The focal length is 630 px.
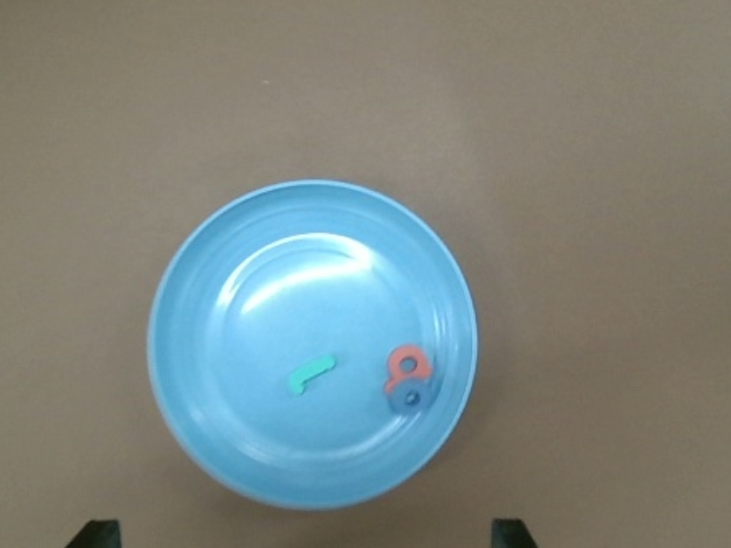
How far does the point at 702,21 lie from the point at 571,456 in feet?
0.996

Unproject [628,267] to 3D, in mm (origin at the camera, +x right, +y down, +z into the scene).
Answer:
(173, -4, 418)

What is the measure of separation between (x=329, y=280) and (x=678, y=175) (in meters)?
0.244

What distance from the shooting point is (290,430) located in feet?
1.273

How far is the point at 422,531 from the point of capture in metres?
0.397

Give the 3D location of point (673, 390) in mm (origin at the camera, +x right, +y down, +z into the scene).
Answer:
(203, 77, 415)

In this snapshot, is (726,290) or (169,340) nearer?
(169,340)

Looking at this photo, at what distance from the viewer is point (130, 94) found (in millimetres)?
398

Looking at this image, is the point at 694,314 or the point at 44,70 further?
the point at 694,314

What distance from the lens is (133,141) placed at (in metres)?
0.397

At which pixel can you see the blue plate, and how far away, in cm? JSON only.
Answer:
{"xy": [311, 370], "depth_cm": 38.7}

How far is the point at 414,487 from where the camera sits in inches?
15.67

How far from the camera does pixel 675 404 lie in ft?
1.361

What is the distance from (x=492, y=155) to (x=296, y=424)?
0.702ft

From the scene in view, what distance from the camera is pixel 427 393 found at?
387mm

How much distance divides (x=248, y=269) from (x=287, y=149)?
0.081 meters

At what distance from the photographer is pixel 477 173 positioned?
1.356 ft

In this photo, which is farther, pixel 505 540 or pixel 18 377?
pixel 18 377
